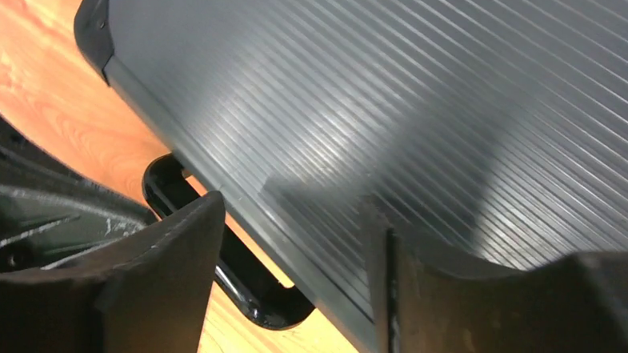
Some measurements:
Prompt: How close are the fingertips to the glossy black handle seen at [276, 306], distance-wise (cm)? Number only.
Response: 6.6

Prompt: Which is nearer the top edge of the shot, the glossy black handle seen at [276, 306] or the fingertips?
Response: the fingertips

